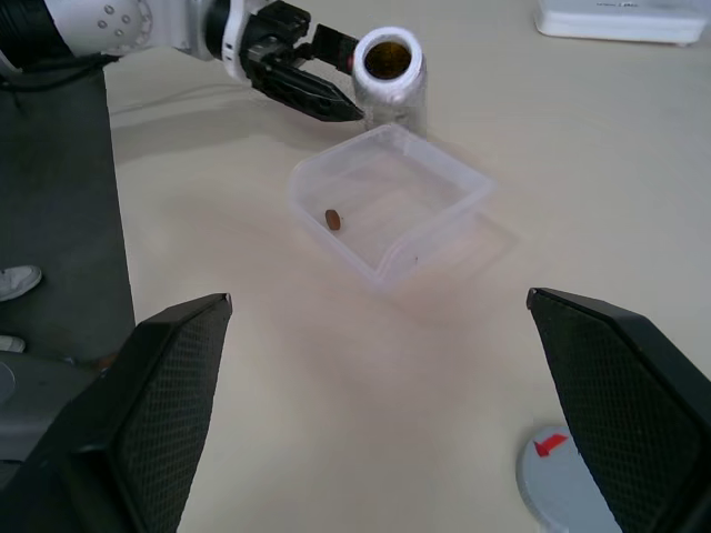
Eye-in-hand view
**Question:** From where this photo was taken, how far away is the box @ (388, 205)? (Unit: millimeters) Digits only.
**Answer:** 349

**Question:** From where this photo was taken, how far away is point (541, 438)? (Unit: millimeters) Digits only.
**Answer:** 218

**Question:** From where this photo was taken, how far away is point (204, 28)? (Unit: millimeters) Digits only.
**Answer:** 339

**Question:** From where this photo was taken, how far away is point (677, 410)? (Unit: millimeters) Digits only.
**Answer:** 59

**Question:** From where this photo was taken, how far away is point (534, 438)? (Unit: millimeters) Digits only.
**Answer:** 218

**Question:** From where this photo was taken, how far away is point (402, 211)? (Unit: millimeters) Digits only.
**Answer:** 346

